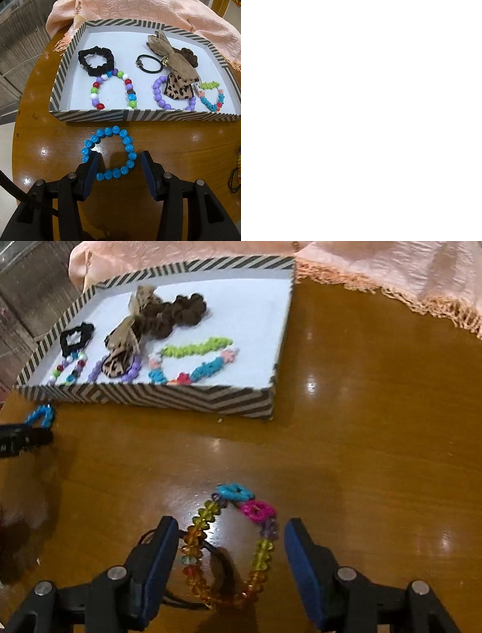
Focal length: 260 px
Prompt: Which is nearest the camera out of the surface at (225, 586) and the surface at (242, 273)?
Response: surface at (225, 586)

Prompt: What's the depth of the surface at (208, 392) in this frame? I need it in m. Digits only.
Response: 0.173

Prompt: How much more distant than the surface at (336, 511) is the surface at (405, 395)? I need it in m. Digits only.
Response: 0.035

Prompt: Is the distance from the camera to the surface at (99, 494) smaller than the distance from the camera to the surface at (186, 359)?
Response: Yes.

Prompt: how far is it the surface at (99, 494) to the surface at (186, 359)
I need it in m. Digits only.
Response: 0.146

